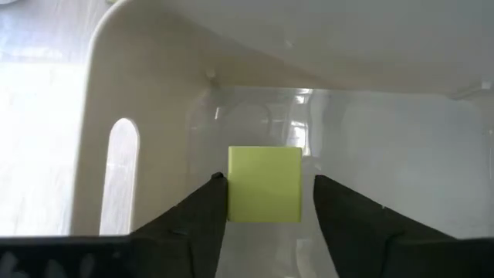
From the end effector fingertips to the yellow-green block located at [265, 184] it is 0.010 metres.
